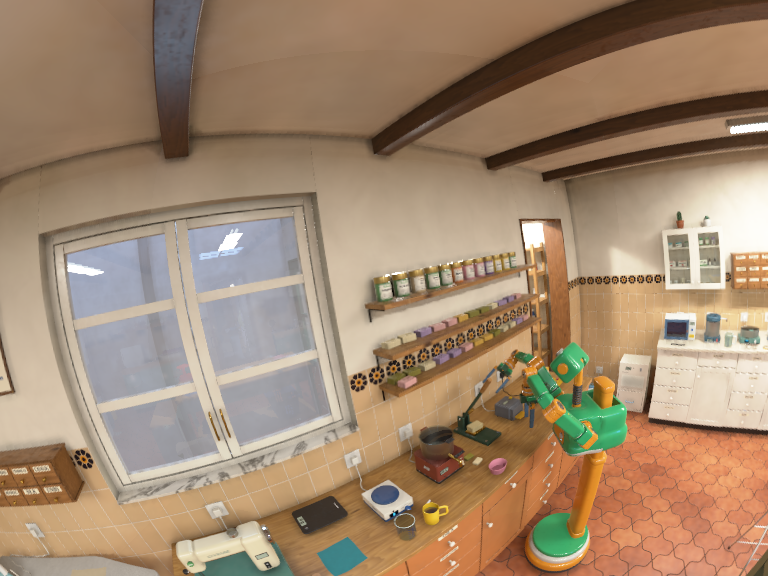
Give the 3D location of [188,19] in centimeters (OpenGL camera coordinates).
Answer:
(-37.1, 50.9, -32.3)

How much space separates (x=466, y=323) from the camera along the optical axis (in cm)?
158.1

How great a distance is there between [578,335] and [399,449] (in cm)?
261.2

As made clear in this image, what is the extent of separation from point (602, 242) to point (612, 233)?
156 mm

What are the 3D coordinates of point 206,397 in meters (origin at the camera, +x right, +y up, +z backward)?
(-0.713, -0.440, -1.017)

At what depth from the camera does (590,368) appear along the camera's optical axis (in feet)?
9.55

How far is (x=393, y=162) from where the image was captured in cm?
147.2

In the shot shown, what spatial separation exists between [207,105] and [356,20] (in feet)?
1.85

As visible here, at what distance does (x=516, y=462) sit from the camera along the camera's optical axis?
120.1 centimetres

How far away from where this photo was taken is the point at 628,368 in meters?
2.27

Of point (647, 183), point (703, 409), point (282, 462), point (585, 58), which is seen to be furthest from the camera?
point (647, 183)

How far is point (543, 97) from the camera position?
1.01 metres

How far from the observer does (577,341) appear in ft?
9.58

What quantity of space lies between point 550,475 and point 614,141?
2304 millimetres

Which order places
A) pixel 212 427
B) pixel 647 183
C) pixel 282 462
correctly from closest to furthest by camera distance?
pixel 212 427 < pixel 282 462 < pixel 647 183

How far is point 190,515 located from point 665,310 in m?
3.94

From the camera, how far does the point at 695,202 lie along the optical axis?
1.66m

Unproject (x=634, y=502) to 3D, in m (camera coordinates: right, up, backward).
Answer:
(1.774, -1.519, -1.220)

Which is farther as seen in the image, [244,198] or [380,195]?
[380,195]

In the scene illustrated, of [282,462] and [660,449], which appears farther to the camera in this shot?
[660,449]

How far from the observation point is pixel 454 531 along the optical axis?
962mm

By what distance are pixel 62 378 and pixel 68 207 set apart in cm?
63.1
